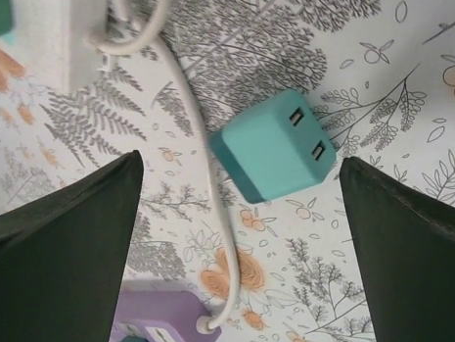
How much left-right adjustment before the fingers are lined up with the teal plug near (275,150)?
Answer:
1.4 cm right
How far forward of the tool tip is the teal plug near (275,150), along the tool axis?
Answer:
1.1 cm
